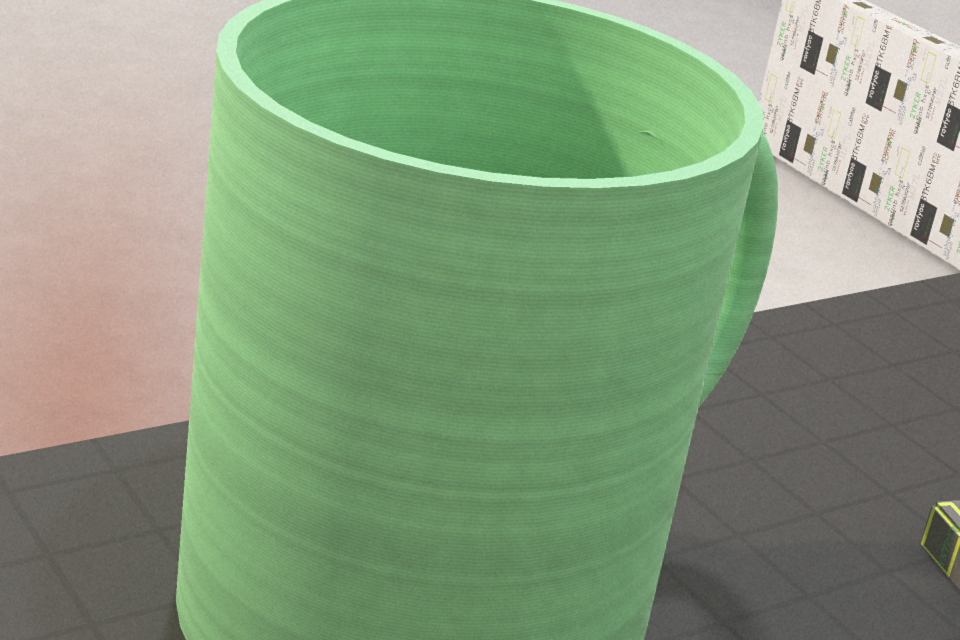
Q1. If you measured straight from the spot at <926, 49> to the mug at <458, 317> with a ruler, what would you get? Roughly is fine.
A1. Taking depth into account, the spot at <926, 49> and the mug at <458, 317> are 96 inches apart.

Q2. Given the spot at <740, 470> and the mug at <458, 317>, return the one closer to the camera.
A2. Of the spot at <740, 470> and the mug at <458, 317>, the camera is closer to the mug at <458, 317>.

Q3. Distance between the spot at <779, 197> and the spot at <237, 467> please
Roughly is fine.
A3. distance from the spot at <779, 197> to the spot at <237, 467> is roughly 98 inches

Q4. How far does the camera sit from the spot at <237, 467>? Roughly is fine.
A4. The spot at <237, 467> has a depth from the camera of 11 inches.

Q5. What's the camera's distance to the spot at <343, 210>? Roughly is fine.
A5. From the lens, the spot at <343, 210> is about 10 inches away.

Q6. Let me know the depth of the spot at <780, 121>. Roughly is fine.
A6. The picture puts the spot at <780, 121> at a depth of 112 inches.

